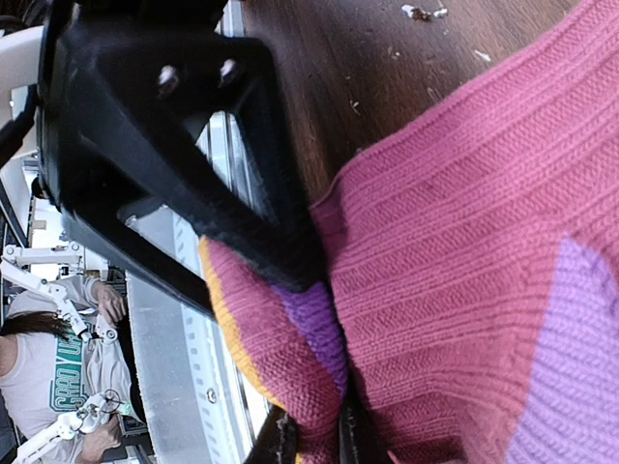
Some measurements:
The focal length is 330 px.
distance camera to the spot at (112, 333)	77 centimeters
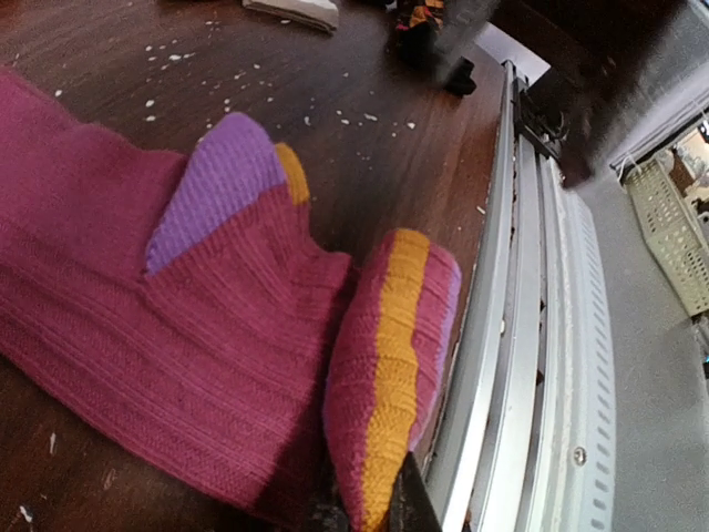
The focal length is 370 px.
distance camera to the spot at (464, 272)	18 centimeters
